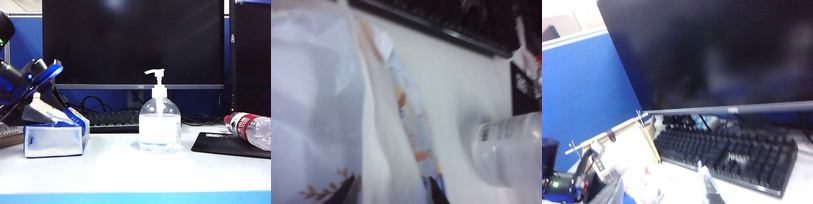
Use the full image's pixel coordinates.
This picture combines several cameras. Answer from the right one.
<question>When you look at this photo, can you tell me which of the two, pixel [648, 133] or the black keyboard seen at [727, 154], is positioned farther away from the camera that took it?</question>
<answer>Pixel [648, 133].</answer>
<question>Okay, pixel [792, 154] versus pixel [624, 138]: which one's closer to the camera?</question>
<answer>Pixel [792, 154].</answer>
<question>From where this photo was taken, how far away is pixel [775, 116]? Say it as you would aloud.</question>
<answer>Fifty-six centimetres.</answer>
